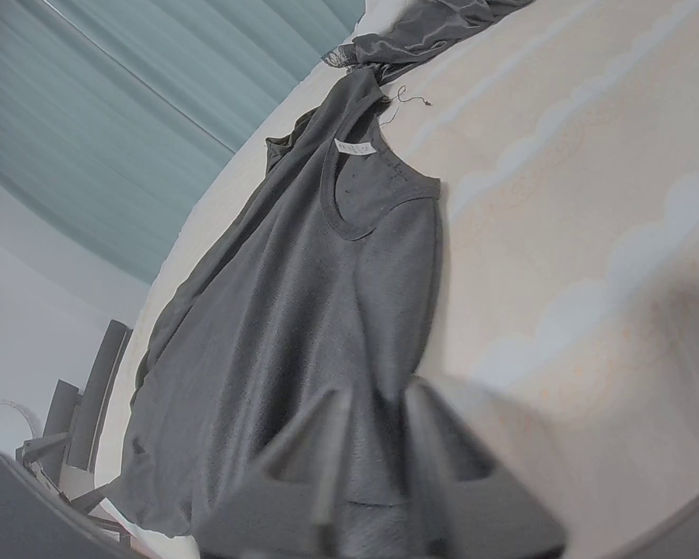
Pixel column 401, row 265 sits 139 mm from the camera.
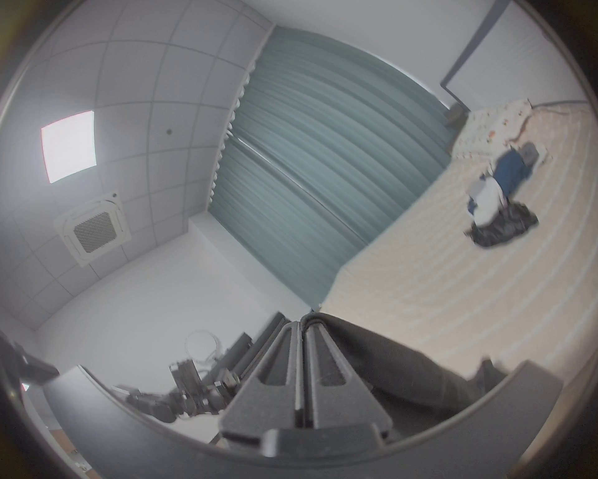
Pixel column 193, row 211 sits 2757 mm from the camera.
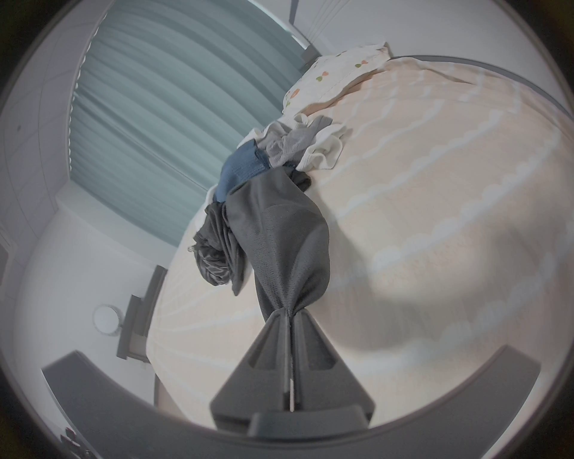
Pixel column 336, row 182 sits 214 mm from the camera.
